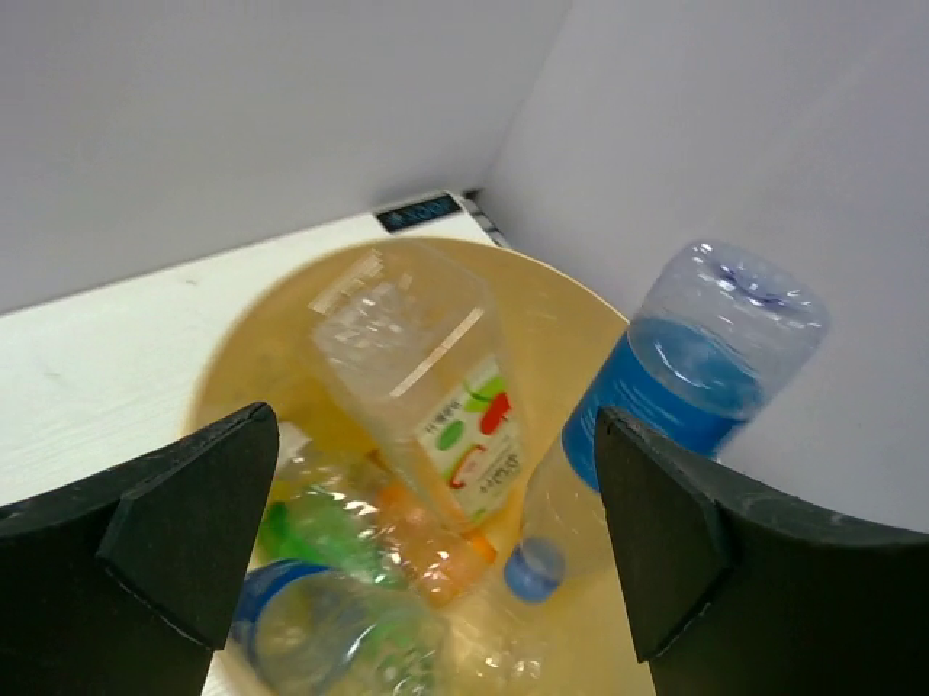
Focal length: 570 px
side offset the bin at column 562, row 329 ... Right by 6.4 centimetres.
